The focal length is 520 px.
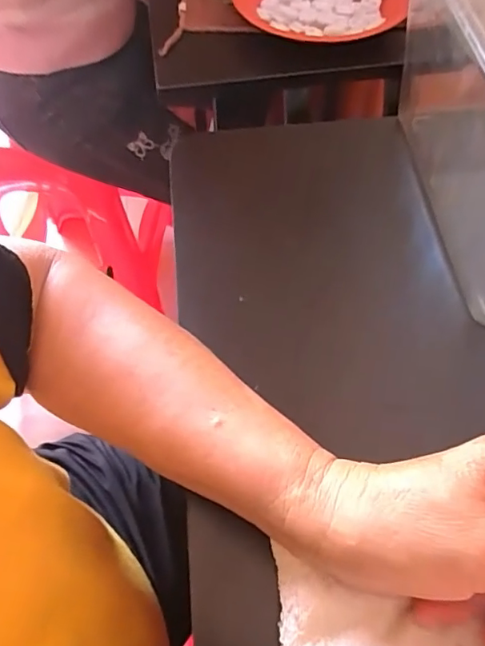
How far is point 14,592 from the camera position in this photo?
0.20m

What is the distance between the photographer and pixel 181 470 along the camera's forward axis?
251 mm

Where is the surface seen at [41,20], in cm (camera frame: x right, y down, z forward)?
(-26.9, -39.8, 71.9)

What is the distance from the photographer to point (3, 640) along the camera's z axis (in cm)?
18.9

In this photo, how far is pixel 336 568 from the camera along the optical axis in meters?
0.22

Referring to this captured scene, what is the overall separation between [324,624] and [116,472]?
0.944 ft

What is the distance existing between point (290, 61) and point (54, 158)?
0.48 metres

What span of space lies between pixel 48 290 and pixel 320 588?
0.702 ft

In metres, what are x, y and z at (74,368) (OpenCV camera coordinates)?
(-0.093, 0.026, 0.285)

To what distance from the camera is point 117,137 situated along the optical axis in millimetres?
805

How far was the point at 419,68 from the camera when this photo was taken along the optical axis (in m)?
0.55

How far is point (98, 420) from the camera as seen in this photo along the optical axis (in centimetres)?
29.1

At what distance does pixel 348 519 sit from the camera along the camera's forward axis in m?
0.20

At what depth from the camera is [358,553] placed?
0.20m

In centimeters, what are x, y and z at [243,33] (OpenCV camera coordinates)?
(0.1, -29.8, 56.0)

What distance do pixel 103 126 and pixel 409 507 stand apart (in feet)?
2.47
